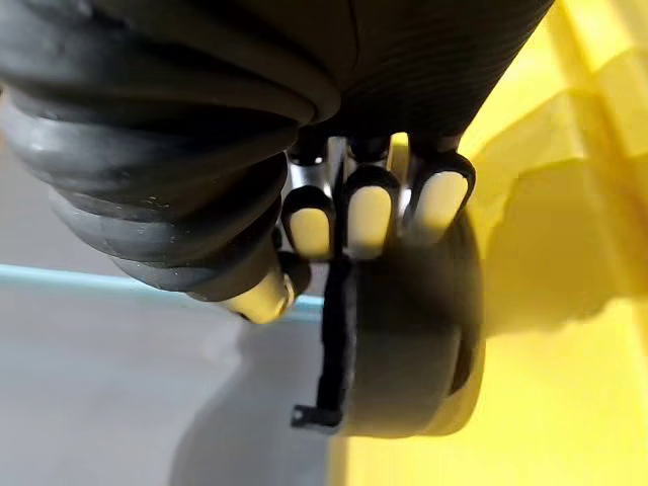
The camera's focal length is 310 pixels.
Camera distance of the housing at (404, 344)? I need it in cm.
Roughly 12.7 centimetres.
Give me the difference in range between the surface at (536, 334) and the surface at (451, 238), the first being farther. I need it in cm.
Roughly 3.6 centimetres.
Judging by depth only, is the surface at (491, 366) nearer to the viewer than the surface at (455, 321)?
No.
Let me know the depth of the surface at (403, 125). I need it in cm.
Roughly 8.4 centimetres.
the depth at the surface at (465, 255)? I need it in cm.
Roughly 13.5 centimetres.
Find the depth of the surface at (372, 156). I need it in cm.
Roughly 10.2 centimetres.
For the log: distance between the housing at (404, 344) and the surface at (465, 255)? I need it in cm.
Roughly 4.8 centimetres.
